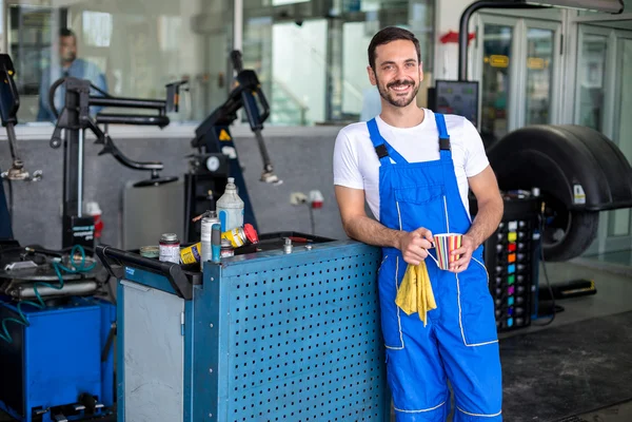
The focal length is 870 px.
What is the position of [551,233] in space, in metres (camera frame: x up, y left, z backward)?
(-0.14, -1.48, -5.50)

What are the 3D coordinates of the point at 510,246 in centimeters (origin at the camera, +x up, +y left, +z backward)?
(-21, -116, -521)

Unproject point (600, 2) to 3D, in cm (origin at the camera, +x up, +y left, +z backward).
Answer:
(125, -171, -525)

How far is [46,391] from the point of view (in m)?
3.61

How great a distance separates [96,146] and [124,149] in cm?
22

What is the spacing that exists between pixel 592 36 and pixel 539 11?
678 mm

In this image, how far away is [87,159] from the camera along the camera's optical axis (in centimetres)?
557

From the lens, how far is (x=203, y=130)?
523 cm

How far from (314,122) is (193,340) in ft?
14.5

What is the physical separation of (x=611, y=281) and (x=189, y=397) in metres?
4.93

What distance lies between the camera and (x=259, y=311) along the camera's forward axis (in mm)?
2557

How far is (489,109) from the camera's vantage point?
24.9 ft

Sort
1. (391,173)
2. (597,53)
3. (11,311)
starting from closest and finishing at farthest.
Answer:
(391,173) < (11,311) < (597,53)

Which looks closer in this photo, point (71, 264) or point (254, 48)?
point (71, 264)

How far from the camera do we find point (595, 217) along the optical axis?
5121 mm

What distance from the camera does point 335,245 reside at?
9.22 ft

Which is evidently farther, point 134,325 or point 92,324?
point 92,324

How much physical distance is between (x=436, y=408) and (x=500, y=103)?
525 cm

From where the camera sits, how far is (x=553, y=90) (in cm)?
784

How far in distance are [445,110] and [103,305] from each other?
2.66 meters

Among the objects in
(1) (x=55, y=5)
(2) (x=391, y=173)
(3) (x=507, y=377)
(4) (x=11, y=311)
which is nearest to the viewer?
(2) (x=391, y=173)

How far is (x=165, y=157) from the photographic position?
19.5 ft

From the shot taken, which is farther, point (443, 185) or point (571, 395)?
point (571, 395)
